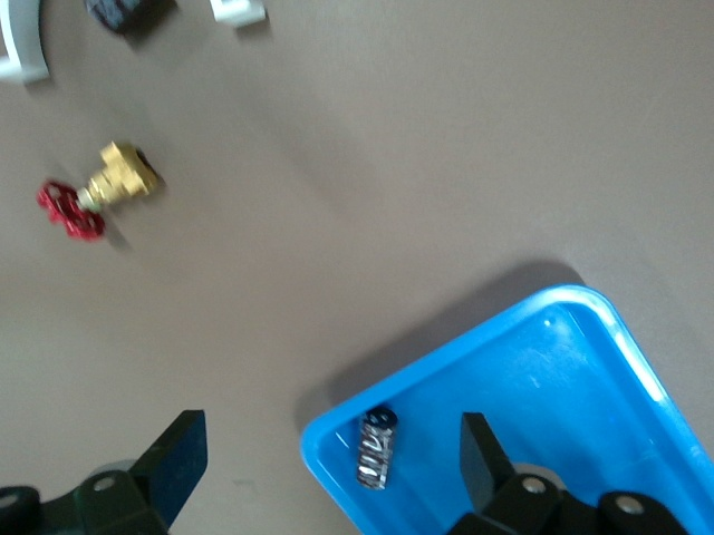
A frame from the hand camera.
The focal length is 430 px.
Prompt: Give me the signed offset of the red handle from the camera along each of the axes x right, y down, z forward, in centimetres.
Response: (-22.2, -5.6, 31.2)

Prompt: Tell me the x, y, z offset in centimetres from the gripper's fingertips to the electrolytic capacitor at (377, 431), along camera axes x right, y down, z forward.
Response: (2.4, 6.2, 17.2)

